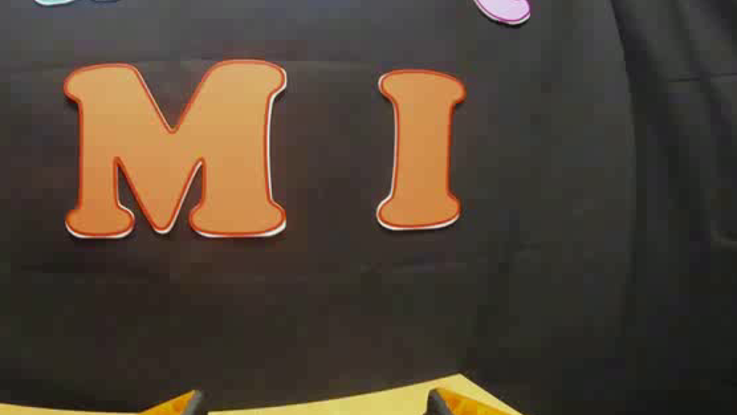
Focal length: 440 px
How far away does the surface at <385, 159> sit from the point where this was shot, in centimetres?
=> 68.9
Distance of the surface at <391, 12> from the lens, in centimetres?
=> 65.8
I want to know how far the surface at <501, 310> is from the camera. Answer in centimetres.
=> 85.1
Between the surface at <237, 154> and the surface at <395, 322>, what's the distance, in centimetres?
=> 43.5
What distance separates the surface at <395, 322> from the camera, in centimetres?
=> 74.9
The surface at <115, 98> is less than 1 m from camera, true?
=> Yes
